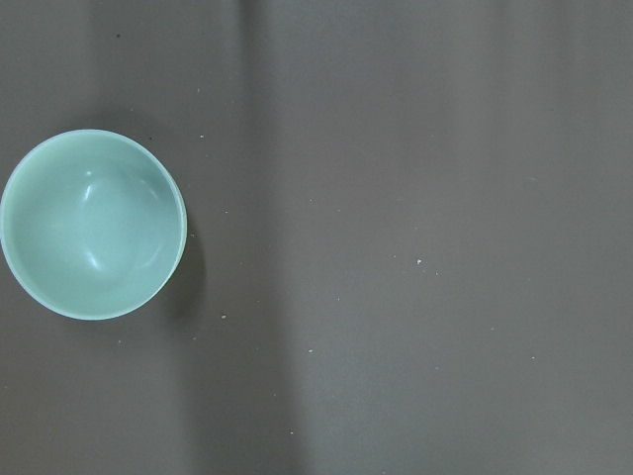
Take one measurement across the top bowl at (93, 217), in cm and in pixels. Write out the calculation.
True size ~ 13.3 cm
Opposite edges: (24, 157), (157, 291)
Size in the image = sqrt((157 - 24)**2 + (291 - 157)**2) = 189 px
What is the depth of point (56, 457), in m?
0.395
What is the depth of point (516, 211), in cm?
36.3
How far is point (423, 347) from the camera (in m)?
0.374
